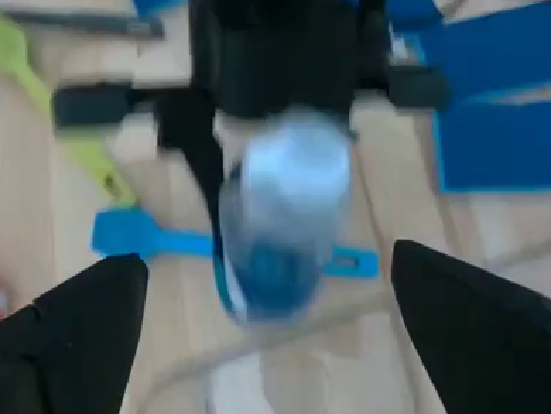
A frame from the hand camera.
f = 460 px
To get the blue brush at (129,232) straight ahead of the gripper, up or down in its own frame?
down
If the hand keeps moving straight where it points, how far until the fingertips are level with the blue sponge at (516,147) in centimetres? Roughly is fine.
20
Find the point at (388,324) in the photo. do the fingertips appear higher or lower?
higher
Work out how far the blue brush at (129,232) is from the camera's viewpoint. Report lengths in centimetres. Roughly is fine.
32
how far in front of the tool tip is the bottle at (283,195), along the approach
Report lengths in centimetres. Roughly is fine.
6
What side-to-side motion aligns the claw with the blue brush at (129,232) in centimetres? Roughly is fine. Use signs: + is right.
-8
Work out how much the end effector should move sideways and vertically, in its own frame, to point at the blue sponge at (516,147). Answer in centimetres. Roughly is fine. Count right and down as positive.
19, 3
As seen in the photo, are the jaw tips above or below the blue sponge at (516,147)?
below
